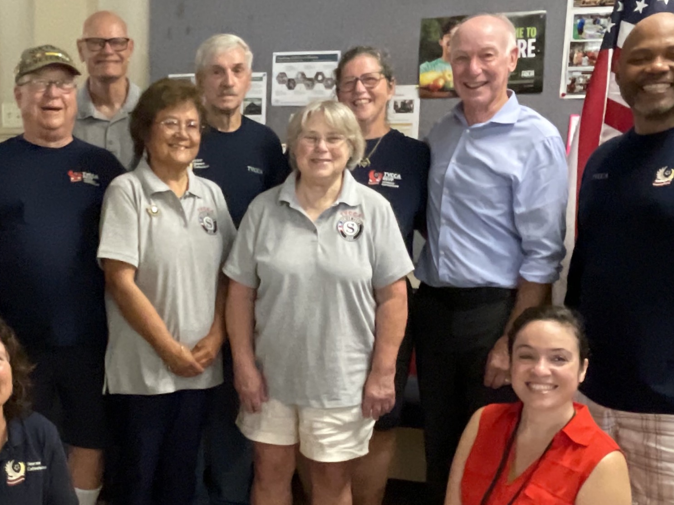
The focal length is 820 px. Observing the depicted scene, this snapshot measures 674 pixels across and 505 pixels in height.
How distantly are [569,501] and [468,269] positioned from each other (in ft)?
2.57

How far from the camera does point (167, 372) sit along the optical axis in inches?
86.0

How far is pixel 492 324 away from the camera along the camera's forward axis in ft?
7.96

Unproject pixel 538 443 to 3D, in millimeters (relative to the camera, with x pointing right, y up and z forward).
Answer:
(434, -426, 1888)

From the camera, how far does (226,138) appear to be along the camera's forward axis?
101 inches

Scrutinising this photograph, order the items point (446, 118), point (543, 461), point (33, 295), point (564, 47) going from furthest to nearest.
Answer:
point (564, 47)
point (446, 118)
point (33, 295)
point (543, 461)

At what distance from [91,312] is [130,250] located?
28 centimetres

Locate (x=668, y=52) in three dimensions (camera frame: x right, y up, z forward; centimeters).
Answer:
(70, 43, 198)

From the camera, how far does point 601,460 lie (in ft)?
5.93

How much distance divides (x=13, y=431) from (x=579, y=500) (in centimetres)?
120

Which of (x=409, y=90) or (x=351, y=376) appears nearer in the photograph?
(x=351, y=376)

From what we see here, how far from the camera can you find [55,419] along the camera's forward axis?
232 centimetres

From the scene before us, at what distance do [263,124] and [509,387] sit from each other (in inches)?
57.1

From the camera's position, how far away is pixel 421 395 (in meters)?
2.56

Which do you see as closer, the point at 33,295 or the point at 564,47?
the point at 33,295

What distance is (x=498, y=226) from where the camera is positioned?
242cm

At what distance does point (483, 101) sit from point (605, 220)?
53 cm

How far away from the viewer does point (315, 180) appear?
2.18 metres

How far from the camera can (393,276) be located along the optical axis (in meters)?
2.22

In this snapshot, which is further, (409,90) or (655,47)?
(409,90)

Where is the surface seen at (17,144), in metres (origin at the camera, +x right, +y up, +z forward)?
(-0.91, 0.31, 2.24)

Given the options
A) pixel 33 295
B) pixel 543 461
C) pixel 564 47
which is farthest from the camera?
pixel 564 47

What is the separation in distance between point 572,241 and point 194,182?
1568mm
